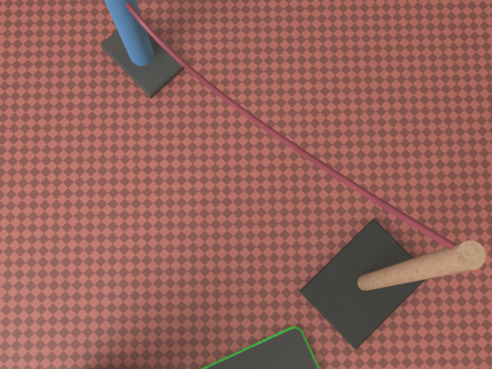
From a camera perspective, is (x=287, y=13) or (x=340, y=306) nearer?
(x=340, y=306)

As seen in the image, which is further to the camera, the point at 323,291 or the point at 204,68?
the point at 204,68

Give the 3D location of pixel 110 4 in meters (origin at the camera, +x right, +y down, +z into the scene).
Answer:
(-0.126, -0.167, 0.653)

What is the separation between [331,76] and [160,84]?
20.0cm

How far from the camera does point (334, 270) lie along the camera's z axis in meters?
0.767

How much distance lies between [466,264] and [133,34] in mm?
446

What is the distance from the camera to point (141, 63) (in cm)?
80.2

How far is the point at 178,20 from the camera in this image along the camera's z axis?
2.742 feet

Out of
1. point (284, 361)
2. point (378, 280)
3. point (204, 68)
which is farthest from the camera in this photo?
point (204, 68)

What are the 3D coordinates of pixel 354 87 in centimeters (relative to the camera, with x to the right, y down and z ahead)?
(12.7, -11.4, 82.1)

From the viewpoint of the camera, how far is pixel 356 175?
31.57 inches

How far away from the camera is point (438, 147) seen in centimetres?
80.8

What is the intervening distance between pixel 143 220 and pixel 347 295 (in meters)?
0.241

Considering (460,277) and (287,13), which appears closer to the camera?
(460,277)

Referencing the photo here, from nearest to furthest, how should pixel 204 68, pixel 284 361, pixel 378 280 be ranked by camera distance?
1. pixel 378 280
2. pixel 284 361
3. pixel 204 68

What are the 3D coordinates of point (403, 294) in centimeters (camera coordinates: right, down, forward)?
(17.1, 11.9, 76.3)

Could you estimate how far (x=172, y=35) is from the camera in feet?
2.730

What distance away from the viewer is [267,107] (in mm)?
816

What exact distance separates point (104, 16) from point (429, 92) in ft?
1.293

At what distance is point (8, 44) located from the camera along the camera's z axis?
2.722 ft

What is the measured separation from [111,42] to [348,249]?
0.360 m

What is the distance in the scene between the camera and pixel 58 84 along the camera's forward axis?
2.693ft

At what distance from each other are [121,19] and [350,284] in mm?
367
